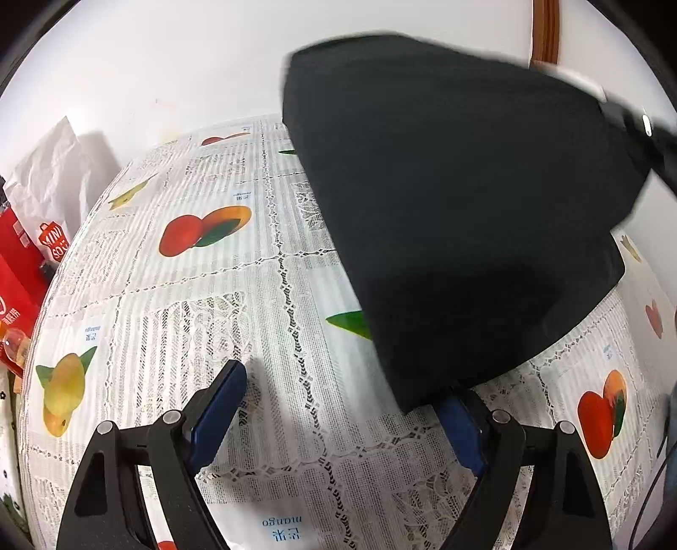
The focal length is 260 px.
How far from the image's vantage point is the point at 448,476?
85 mm

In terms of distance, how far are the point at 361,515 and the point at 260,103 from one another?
1.780 feet

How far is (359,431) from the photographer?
9.9 cm

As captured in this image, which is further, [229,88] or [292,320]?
[229,88]

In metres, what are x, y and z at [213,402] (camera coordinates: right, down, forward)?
(-0.042, 0.038, 0.079)

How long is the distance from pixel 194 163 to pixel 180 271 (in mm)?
200

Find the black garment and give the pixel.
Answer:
(457, 203)

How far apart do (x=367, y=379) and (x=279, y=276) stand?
78 mm

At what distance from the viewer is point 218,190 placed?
0.218 m

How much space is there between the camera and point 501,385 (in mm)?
110

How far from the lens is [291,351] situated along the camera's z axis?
0.402ft

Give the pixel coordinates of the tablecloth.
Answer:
[203,305]

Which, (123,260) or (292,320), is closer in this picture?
(292,320)

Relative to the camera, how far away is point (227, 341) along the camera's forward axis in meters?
0.124

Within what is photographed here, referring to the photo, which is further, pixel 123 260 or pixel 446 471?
pixel 123 260

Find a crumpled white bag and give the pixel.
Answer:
(55,169)

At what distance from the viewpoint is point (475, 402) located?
0.257 ft

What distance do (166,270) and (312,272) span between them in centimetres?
10.5

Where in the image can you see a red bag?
(26, 262)

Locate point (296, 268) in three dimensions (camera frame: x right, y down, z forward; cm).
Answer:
(-2.3, -1.6, 15.6)

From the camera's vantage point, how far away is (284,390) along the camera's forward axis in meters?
0.110
